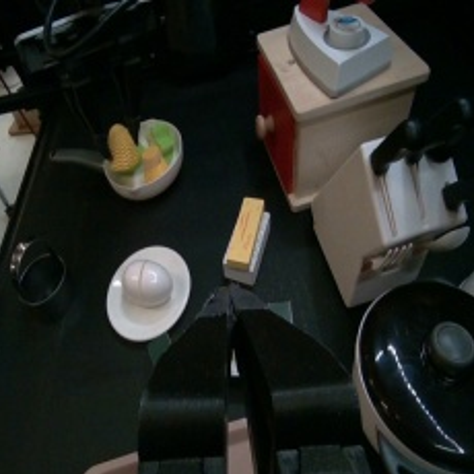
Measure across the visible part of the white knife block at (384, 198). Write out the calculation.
Real size ≈ 12.3 cm
Edge pixels: (362, 144), (415, 274)
Size in the image = √((415 - 362)² + (274 - 144)²) = 140 px
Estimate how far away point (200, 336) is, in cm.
9.8
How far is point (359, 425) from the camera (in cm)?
7.3
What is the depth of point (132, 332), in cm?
33.2
